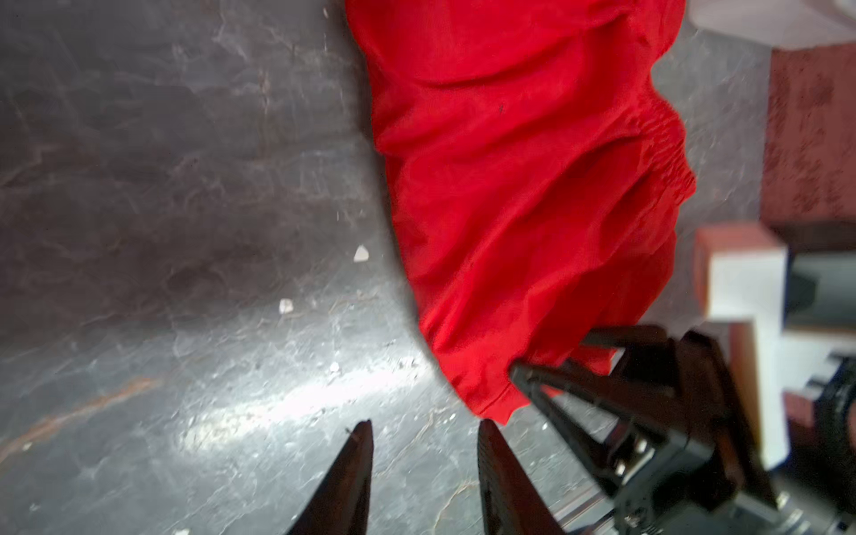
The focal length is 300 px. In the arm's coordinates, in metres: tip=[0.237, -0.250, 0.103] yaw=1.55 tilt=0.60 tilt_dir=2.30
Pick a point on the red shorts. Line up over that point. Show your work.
Red shorts: pixel (522, 186)
Going straight down, the gripper lands at: (348, 346)
Gap right in the image ~ 0.089 m
Gap up in the image ~ 0.088 m
Image right, in the arm's axes = (cos(yaw), sin(yaw)) = (cos(1.55), sin(1.55)) = (0.021, 1.000)
Image up, in the arm's axes = (-sin(yaw), cos(yaw)) = (-1.000, 0.021)
Move = gap right * image right + gap up * image up = 0.089 * (0.021, 1.000) + 0.088 * (-1.000, 0.021) = (-0.086, 0.091) m
Goal = tip + move = (0.237, -0.250) + (-0.086, 0.091) = (0.151, -0.159) m
Length of the move = sqrt((-0.086)**2 + 0.091**2) = 0.125 m
Lined up before the move (within 0.02 m)? 0.125 >= 0.02, so no
